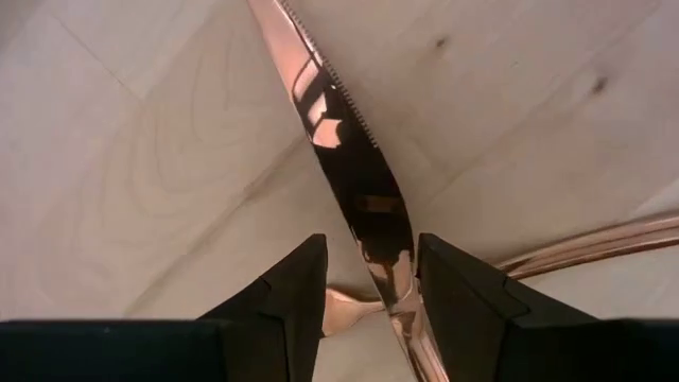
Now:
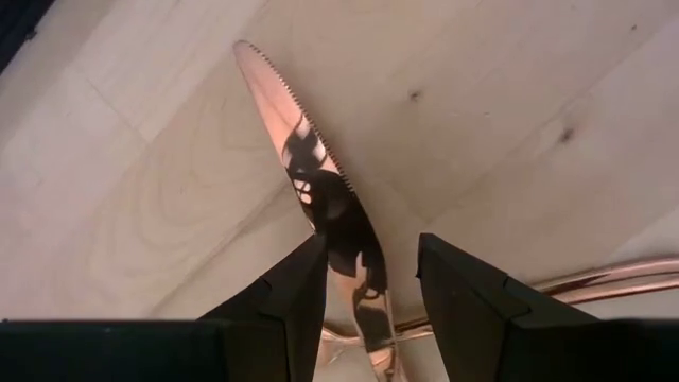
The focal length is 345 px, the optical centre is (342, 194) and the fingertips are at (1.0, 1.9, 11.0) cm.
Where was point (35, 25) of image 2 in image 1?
out of view
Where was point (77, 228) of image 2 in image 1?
[63, 199]
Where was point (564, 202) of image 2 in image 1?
[592, 157]
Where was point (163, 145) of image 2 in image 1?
[158, 102]
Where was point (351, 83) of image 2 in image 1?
[372, 27]
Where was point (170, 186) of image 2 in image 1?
[167, 148]
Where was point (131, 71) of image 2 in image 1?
[116, 15]
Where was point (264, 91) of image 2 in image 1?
[278, 34]
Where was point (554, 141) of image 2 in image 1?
[586, 92]
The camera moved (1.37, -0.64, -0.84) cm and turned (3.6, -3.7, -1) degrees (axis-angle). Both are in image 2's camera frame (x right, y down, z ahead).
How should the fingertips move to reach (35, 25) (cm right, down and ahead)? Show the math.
Same point in image 1: out of view, so can't triangulate
Depth ≈ 13.3 cm
Right of the camera ≈ -12.0 cm
Down from the camera ≈ -6.6 cm
From the fingertips = (right, down, depth) − fingertips = (-12.0, -6.6, 13.3) − (1.0, 1.9, 11.0) = (-13.0, -8.5, 2.3) cm
Between the fingers? no
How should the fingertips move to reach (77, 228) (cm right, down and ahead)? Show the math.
Same point in image 1: (63, 199)
Lens distortion: small
Corrected for the turn = (63, 199) rotated by (-3.6, 3.7, 1) degrees = (97, 216)
Disparity in x = 97 − 77 = 20 px
Pixels from centre = 97 − 342 = -245 px
Depth = (focal length × move right − pixels from centre × move ahead) ÷ disparity = (345 × 1.37 − (-245) × (-0.84)) ÷ 20 = (472.65 − 205.8) ÷ 20 = 266.85 ÷ 20 = 13.3 cm
Right of the camera = (x − centre x) × depth ÷ focal length = (77 − 342) × 13.3 ÷ 345 = -10.2 cm
Down from the camera = (y − centre y) × depth ÷ focal length = (228 − 194) × 13.3 ÷ 345 = 1.3 cm
From the fingertips = (right, down, depth) − fingertips = (-10.2, 1.3, 13.3) − (1.0, 1.9, 11.0) = (-11.2, -0.6, 2.3) cm
Between the fingers? no
